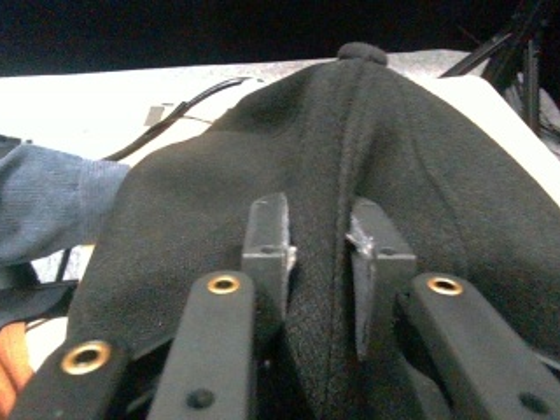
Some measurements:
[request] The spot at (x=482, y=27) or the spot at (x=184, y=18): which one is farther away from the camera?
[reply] The spot at (x=482, y=27).
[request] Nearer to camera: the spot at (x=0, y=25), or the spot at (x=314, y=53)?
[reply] The spot at (x=0, y=25).
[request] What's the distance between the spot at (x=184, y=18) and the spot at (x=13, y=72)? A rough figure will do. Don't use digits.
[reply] Sixty-two centimetres.
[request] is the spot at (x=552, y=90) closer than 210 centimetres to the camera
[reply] Yes.
